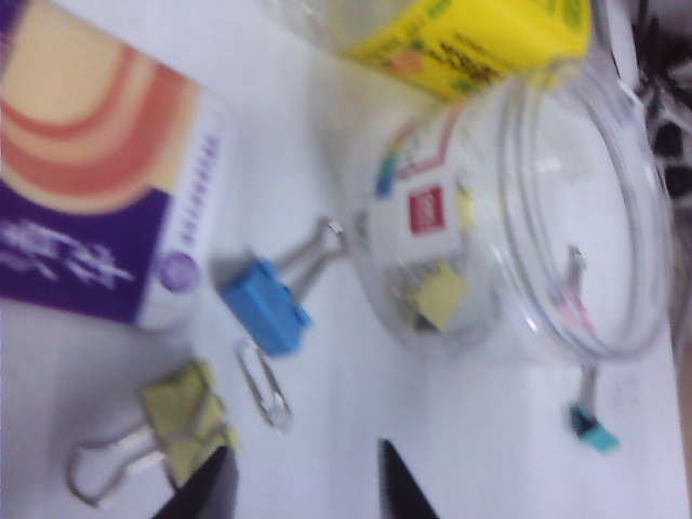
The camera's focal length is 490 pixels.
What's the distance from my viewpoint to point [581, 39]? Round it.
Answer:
0.18 m from the camera.
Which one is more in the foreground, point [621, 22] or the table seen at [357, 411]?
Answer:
The table seen at [357, 411], I think.
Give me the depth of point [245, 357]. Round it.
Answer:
I'd estimate 0.14 m.
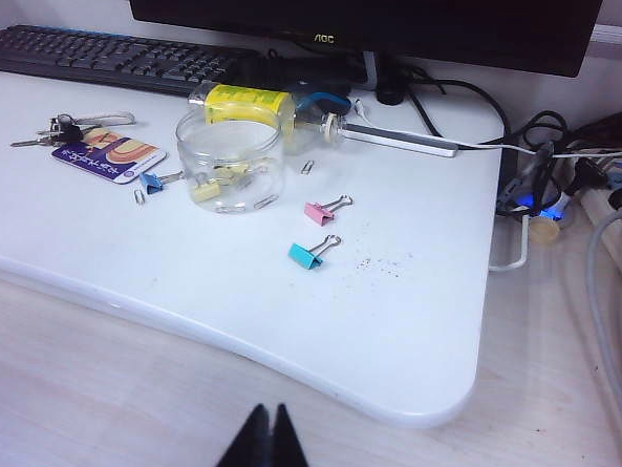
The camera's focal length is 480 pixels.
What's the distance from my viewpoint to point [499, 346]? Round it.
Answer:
0.41 m from the camera.
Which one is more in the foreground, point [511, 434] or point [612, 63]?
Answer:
Point [511, 434], I think.
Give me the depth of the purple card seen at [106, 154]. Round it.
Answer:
I'd estimate 0.52 m.
